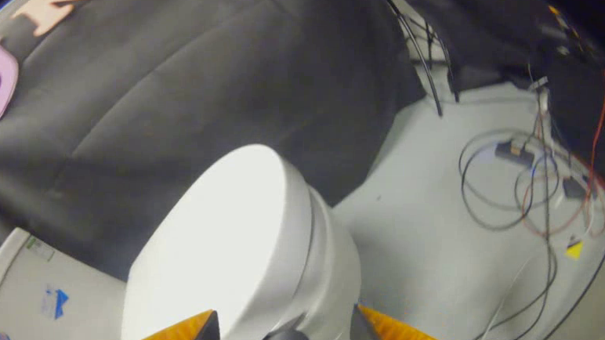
Check whether the distance from the camera to the pale floor @ (443, 239) is below 90 cm.
yes
I'd like the distance from the camera to the surface at (253, 77).
about 57.6 cm
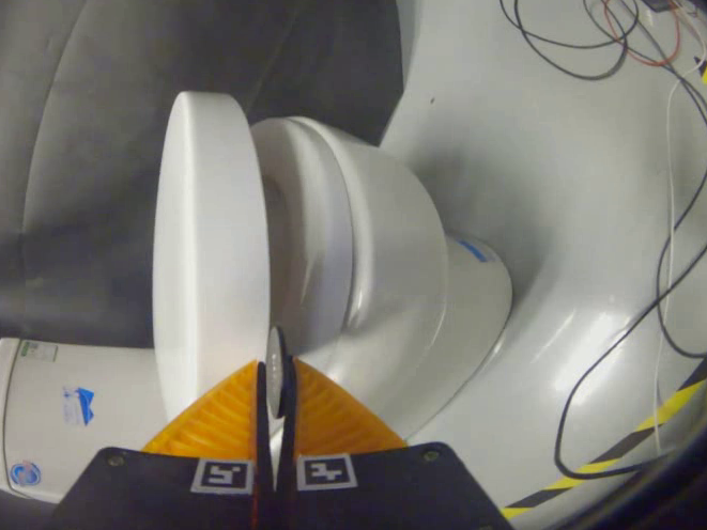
Check whether the distance from the camera to the glossy pale floor @ (543, 154) is below 70 cm.
yes
I'd like the distance from the camera to the black cloth wall @ (117, 100).
about 42.0 cm
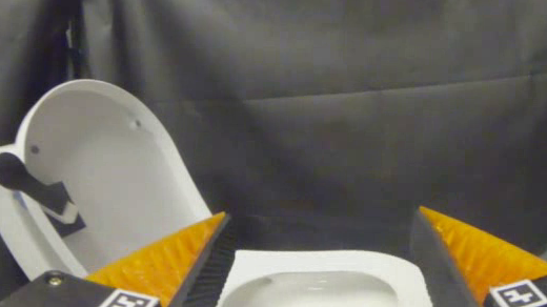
Check whether the distance from the camera to the surface at (144, 15) is below 200 cm.
yes
I'd like the distance from the camera to the surface at (526, 289).
about 7.3 cm
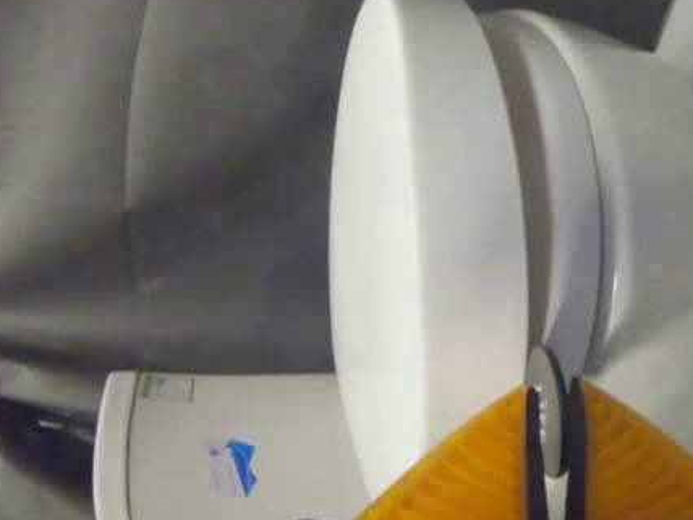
Check whether the distance from the camera to the surface at (308, 21) is below 100 cm.
yes
I'd like the distance from the camera to the surface at (290, 180).
about 71.1 cm
